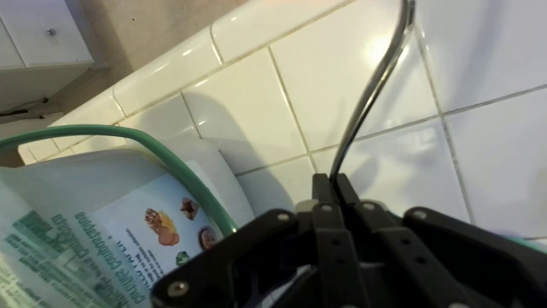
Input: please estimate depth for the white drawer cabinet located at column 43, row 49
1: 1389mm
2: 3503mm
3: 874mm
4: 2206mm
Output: 1
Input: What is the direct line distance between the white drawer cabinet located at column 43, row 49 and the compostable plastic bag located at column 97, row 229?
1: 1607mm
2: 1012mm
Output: 1
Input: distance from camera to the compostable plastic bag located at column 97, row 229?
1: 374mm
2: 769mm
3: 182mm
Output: 3
